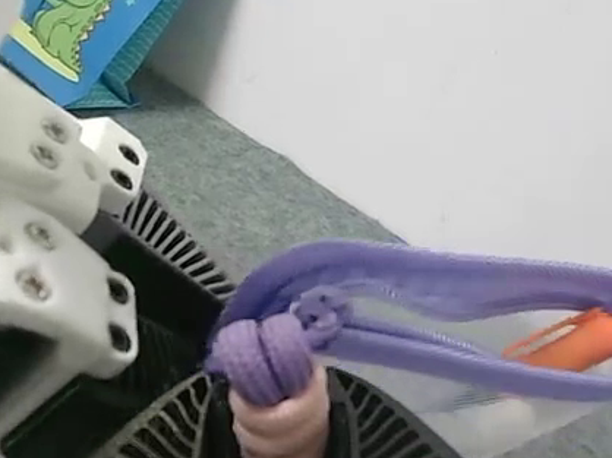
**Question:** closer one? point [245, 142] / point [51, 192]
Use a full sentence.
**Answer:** Between point [245, 142] and point [51, 192], the lens is nearest to point [51, 192].

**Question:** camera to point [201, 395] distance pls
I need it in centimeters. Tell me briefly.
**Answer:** The camera depth at point [201, 395] is 11.4 centimetres.

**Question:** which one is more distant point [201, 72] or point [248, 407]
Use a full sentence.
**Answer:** Comparing point [248, 407] and point [201, 72], the more distant object is point [201, 72].

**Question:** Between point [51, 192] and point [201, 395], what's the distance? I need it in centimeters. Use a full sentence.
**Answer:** In the real scene, point [51, 192] and point [201, 395] are separated by 4.7 centimetres, point to point.

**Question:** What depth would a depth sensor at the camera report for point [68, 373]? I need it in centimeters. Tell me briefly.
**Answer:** Point [68, 373] appears at a camera distance of 11.5 centimetres.

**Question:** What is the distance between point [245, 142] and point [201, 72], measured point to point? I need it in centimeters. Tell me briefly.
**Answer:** Going straight from point [245, 142] to point [201, 72] covers 9.0 centimetres.

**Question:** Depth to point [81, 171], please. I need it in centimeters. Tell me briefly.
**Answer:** Point [81, 171] lies at roughly 13.4 centimetres from the camera.

